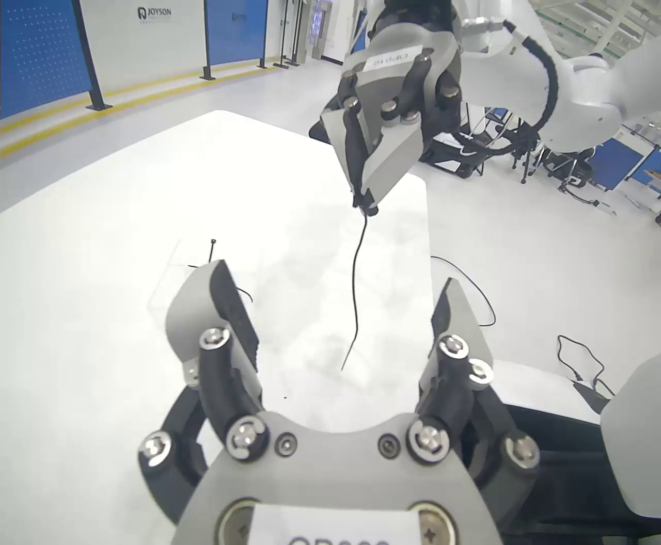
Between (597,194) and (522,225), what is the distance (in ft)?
8.008

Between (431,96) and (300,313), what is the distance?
0.239m

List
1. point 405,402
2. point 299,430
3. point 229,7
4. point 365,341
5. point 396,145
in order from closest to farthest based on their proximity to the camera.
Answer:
point 299,430
point 396,145
point 405,402
point 365,341
point 229,7

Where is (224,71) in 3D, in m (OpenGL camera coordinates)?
(-1.382, 2.501, -2.930)

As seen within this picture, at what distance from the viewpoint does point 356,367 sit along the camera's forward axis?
0.878ft

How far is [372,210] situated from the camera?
0.134 meters

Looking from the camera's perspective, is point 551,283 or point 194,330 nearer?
point 194,330

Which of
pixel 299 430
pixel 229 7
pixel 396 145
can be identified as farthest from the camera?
pixel 229 7

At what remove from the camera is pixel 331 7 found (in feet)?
11.652

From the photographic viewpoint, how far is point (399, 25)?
0.145 metres

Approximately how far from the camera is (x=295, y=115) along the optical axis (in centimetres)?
253.1

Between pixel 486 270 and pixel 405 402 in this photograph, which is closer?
pixel 405 402

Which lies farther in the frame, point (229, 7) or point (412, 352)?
point (229, 7)

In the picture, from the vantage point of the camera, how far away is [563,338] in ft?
4.124

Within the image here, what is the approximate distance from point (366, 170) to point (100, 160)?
51.3 centimetres

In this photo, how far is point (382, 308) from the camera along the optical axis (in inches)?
12.94

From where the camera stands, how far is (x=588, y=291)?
1.591 m

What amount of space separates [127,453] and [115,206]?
0.320 metres

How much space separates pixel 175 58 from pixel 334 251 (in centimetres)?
321.0

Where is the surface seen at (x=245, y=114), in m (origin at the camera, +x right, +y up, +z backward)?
(-0.860, 1.504, -2.293)

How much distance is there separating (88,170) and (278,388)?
1.506 ft

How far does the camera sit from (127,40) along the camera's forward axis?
5.861 ft

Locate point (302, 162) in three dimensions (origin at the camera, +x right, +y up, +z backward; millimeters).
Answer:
(-74, 246, -547)
